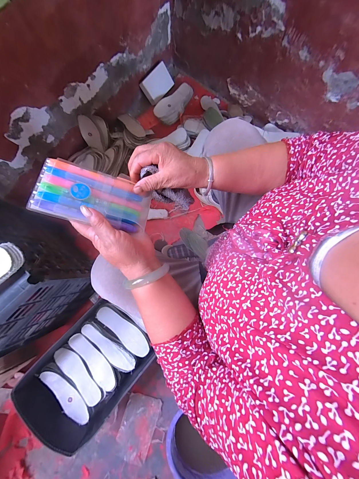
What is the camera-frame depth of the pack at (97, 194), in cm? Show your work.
Edges: (36, 182), (148, 212)
Real size across the view ≈ 17.3 cm
Apparent size = √((148 − 36)² + (212 − 182)²) = 116 px
Focal length ≈ 190 px
Distance from the camera = focal length × real size ÷ apparent size = 190 × 17.3 ÷ 116 = 28.3 cm
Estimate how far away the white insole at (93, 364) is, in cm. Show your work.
Edges: (74, 334), (114, 389)
Real size across the view ≈ 23.7 cm
Apparent size = √((114 − 74)² + (389 − 334)²) = 68 px
Distance from the camera = focal length × real size ÷ apparent size = 190 × 23.7 ÷ 68 = 66.2 cm
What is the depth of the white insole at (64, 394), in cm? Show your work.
Edges: (47, 370), (86, 424)
Real size across the view ≈ 22.4 cm
Apparent size = √((86 − 47)² + (424 − 370)²) = 67 px
Distance from the camera = focal length × real size ÷ apparent size = 190 × 22.4 ÷ 67 = 63.5 cm
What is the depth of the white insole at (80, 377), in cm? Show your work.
Edges: (59, 348), (99, 402)
Real size across the view ≈ 23.5 cm
Apparent size = √((99 − 59)² + (402 − 348)²) = 67 px
Distance from the camera = focal length × real size ÷ apparent size = 190 × 23.5 ÷ 67 = 66.6 cm
